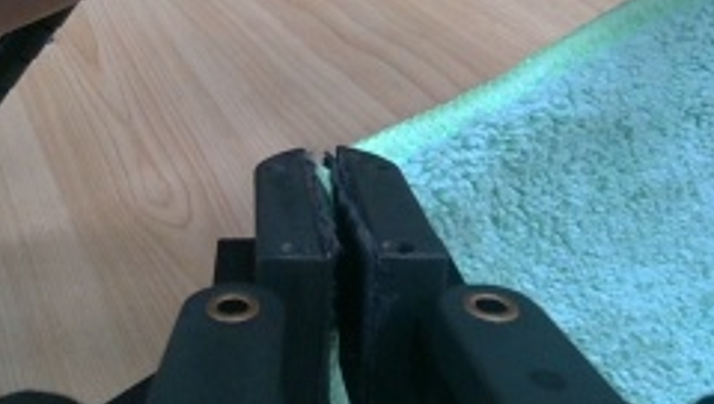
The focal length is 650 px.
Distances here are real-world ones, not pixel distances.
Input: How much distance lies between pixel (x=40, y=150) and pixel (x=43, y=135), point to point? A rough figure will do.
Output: Around 10 mm
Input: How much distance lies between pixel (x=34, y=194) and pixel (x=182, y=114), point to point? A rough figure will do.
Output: Around 71 mm
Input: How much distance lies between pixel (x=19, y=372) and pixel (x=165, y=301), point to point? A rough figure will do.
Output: Around 51 mm
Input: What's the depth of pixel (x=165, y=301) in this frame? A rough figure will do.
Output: Around 214 mm
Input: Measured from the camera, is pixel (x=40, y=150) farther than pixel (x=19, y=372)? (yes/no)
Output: Yes
